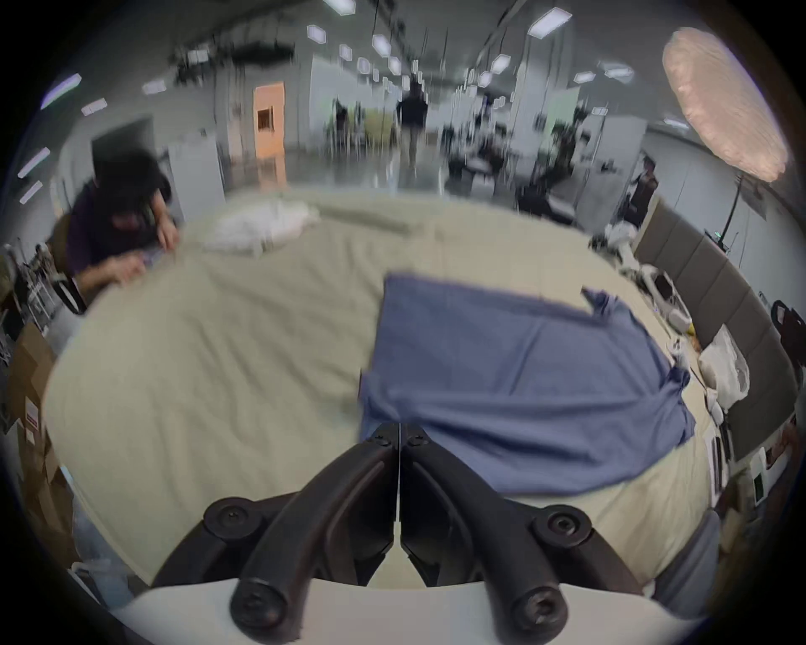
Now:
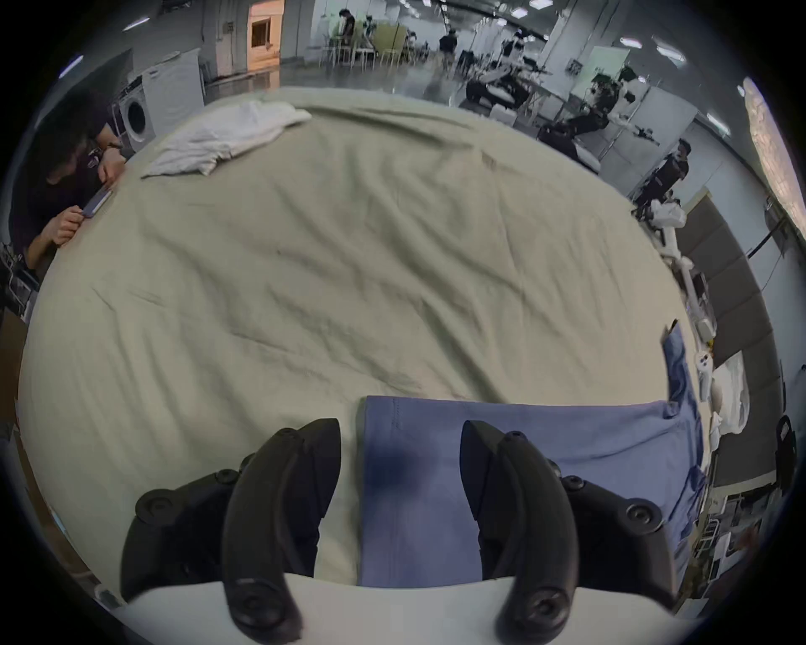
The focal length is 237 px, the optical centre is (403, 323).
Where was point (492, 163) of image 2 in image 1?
[442, 237]
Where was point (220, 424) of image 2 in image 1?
[279, 370]
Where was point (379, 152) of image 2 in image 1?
[365, 240]
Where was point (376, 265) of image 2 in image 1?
[363, 302]
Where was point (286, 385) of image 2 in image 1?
[317, 351]
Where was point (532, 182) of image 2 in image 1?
[473, 244]
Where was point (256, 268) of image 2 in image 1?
[301, 305]
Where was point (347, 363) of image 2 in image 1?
[348, 342]
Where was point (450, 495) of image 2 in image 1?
[400, 402]
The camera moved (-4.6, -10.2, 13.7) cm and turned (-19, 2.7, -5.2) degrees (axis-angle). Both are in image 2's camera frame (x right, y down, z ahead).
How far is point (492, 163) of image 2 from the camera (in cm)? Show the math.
Same point in image 1: (442, 237)
Lens distortion: too large to triangulate
Depth by eye ≈ 29.9 cm
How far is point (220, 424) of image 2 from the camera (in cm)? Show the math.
Same point in image 1: (279, 370)
Lens distortion: too large to triangulate
Depth by eye ≈ 10.7 cm
